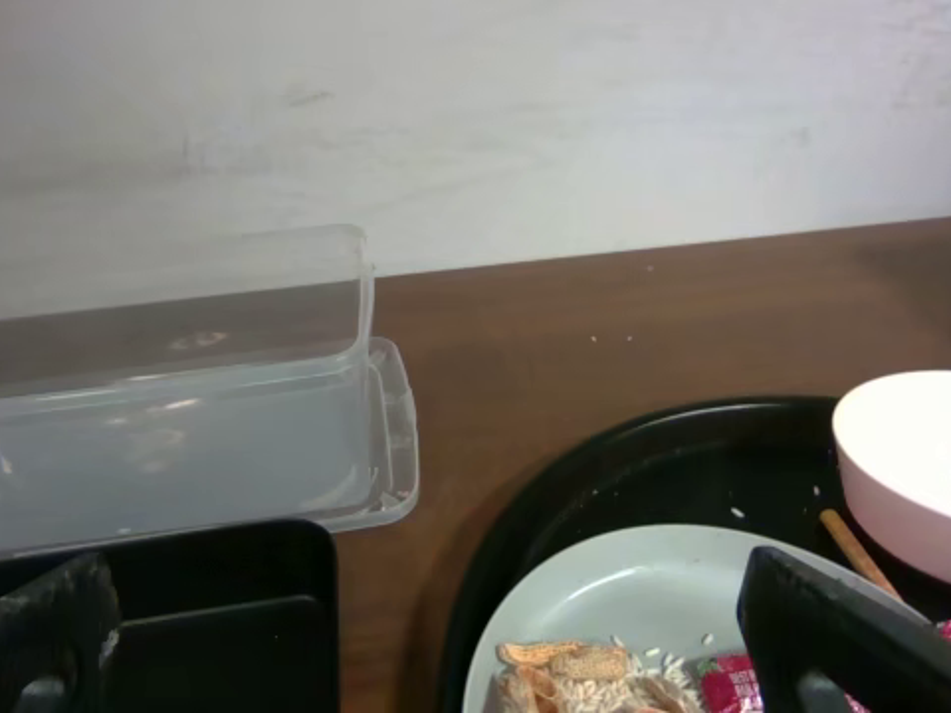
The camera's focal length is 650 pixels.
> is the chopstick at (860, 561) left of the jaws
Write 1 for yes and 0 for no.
0
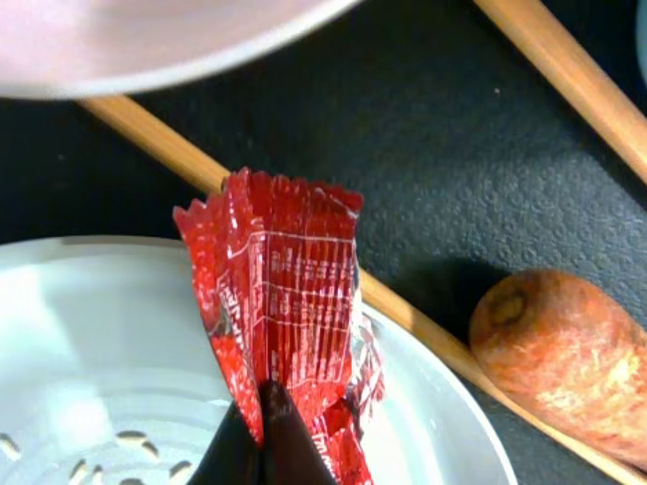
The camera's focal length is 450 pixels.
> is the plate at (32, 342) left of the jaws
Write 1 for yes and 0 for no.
1
